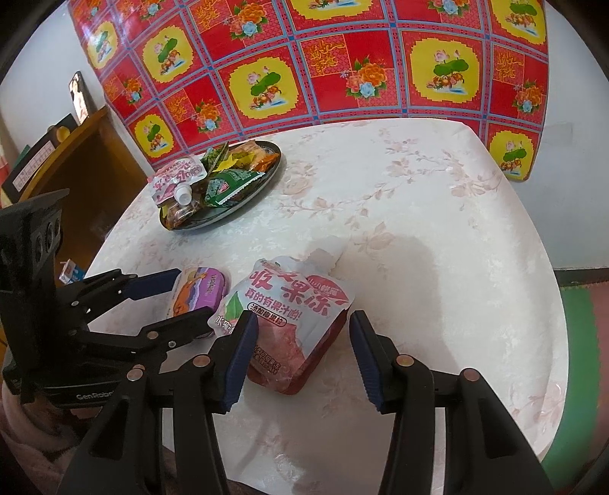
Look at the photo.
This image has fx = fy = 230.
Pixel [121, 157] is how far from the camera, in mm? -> It's roughly 424 mm from the lens.
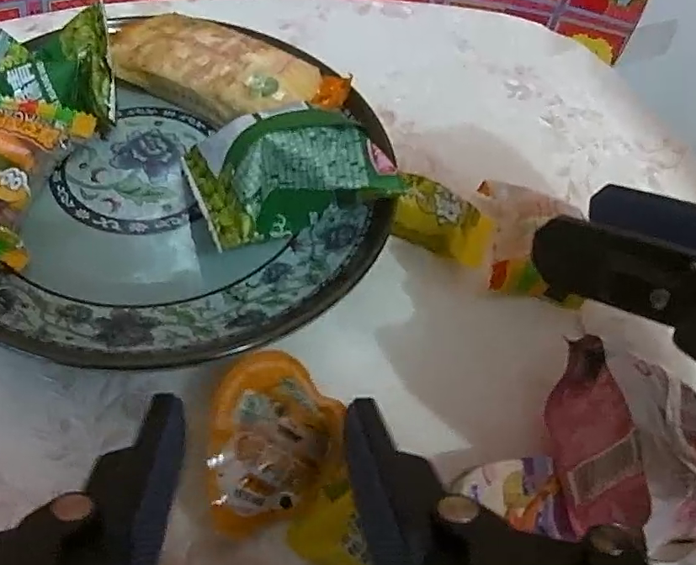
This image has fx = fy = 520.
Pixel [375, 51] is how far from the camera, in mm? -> It's roughly 263 mm from the lens.
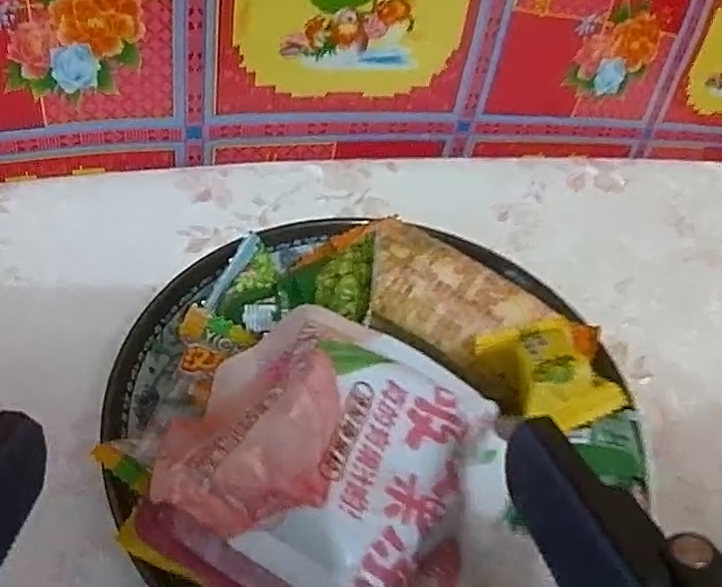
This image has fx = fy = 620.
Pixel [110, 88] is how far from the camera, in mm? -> It's roughly 253 mm from the lens.
